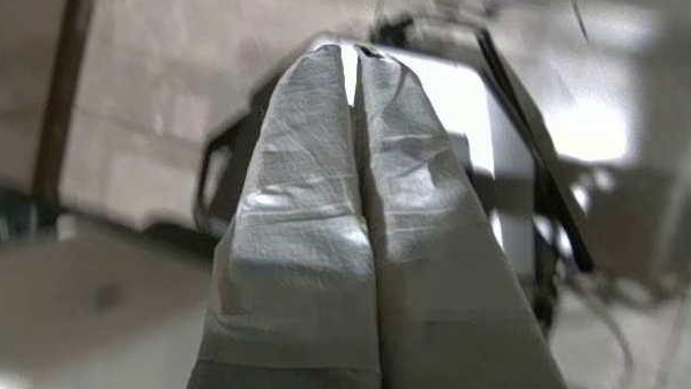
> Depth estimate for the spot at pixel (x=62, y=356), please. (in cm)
39.7 centimeters
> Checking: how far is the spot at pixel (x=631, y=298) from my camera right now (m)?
1.220 meters
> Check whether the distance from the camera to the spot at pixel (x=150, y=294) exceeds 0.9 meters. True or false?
false
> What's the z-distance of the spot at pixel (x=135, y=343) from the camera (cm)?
44.2 centimeters
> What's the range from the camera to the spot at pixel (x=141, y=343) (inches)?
17.6 inches
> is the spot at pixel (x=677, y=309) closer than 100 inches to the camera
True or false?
true
